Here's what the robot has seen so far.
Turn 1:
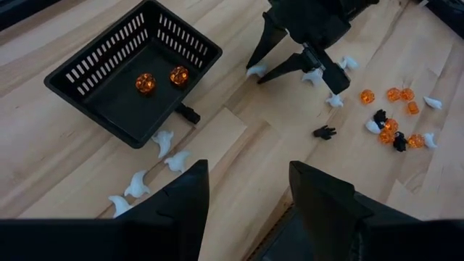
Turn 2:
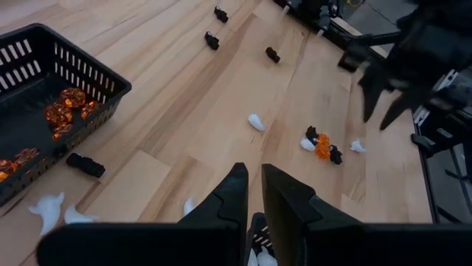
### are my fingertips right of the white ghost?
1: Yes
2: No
1

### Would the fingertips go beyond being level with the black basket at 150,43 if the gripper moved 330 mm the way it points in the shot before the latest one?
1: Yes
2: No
1

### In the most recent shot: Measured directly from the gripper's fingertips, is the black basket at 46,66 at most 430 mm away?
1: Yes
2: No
1

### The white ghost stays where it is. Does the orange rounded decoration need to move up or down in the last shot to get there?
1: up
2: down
2

